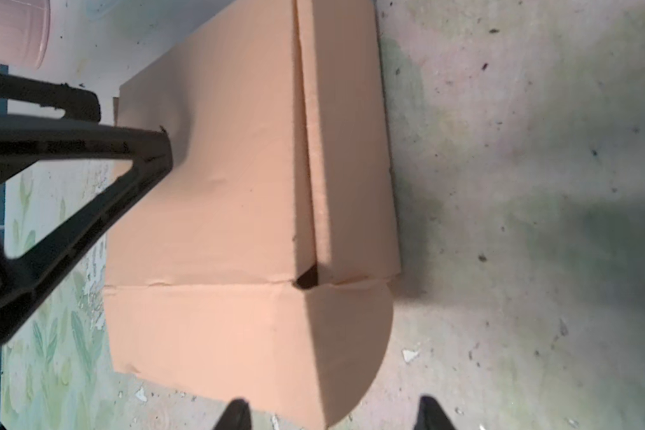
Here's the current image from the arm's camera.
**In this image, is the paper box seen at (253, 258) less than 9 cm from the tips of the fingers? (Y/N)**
Y

